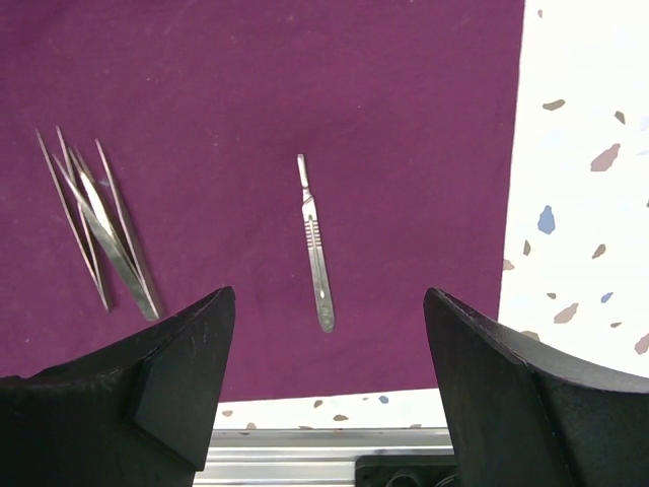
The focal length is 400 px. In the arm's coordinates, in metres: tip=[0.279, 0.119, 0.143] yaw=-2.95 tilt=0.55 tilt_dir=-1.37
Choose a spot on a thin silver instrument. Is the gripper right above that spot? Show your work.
Thin silver instrument: pixel (309, 215)
Spot straight below the gripper: (331, 214)
Offset right in the picture ≈ -0.015 m
Offset up in the picture ≈ -0.001 m
Picture right, in the arm's axes = (cos(yaw), sin(yaw)) = (cos(-2.95), sin(-2.95)) = (-0.982, -0.190)
Picture up, in the arm's axes = (-sin(yaw), cos(yaw)) = (0.190, -0.982)
Move = offset right · picture right + offset up · picture up = -0.015 · (-0.982, -0.190) + (-0.001) · (0.190, -0.982) = (0.015, 0.004) m
New position = tip + move = (0.279, 0.119) + (0.015, 0.004) = (0.294, 0.123) m
Distance to move = √(0.015² + 0.004²) = 0.016 m
Lined up (within 0.02 m)? 0.016 < 0.02, so yes
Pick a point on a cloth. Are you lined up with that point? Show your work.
Cloth: pixel (204, 95)
Spot straight below the gripper: (331, 214)
Offset right in the picture ≈ -0.079 m
Offset up in the picture ≈ 0.076 m
Picture right, in the arm's axes = (cos(yaw), sin(yaw)) = (cos(-2.95), sin(-2.95)) = (-0.982, -0.190)
Picture up, in the arm's axes = (-sin(yaw), cos(yaw)) = (0.190, -0.982)
Move = offset right · picture right + offset up · picture up = -0.079 · (-0.982, -0.190) + 0.076 · (0.190, -0.982) = (0.092, -0.060) m
New position = tip + move = (0.279, 0.119) + (0.092, -0.060) = (0.371, 0.059) m
Distance to move = √(0.092² + (-0.060)²) = 0.110 m
Lined up (within 0.02 m)? 0.110 ≥ 0.02, so no
